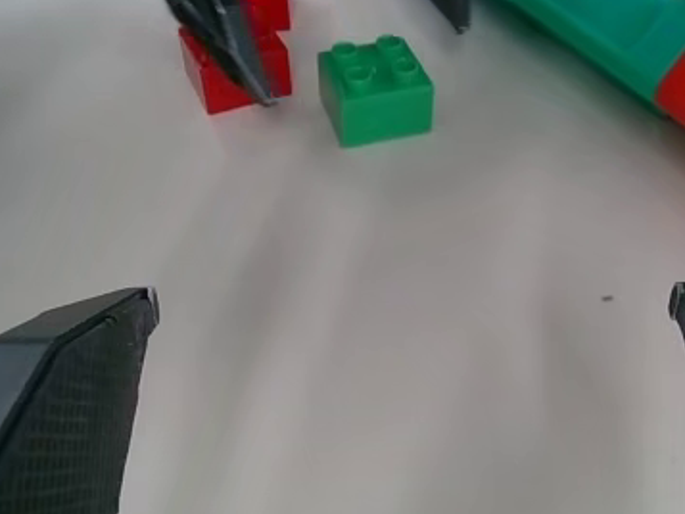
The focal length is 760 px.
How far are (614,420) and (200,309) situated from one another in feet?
0.365

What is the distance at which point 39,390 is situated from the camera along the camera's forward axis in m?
0.071

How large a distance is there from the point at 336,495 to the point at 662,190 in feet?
0.461

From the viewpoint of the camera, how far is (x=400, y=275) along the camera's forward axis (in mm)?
215

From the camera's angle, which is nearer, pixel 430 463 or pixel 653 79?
pixel 430 463

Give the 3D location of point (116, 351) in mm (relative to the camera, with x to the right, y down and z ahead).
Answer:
(-27, 11, 91)

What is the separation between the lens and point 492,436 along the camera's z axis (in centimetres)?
17.8

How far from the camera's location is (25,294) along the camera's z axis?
214 mm

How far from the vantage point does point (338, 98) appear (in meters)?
0.246

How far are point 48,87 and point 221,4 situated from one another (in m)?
0.100

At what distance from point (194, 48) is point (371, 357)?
0.130m

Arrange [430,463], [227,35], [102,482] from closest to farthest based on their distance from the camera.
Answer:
1. [102,482]
2. [430,463]
3. [227,35]

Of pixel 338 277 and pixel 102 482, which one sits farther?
pixel 338 277

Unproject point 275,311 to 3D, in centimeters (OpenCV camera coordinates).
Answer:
(-1.8, 1.5, 20.8)

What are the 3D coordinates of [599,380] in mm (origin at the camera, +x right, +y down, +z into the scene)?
(64, 31, 187)

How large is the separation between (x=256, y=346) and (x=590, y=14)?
15.2 centimetres

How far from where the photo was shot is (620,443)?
6.90 inches

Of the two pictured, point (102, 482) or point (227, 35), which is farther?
point (227, 35)

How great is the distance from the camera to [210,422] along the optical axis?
0.606ft

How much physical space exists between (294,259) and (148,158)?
0.227ft

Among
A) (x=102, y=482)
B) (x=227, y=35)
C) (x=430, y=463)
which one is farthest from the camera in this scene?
(x=227, y=35)

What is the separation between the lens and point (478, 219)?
0.750ft

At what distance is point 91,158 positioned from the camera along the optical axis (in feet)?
0.838
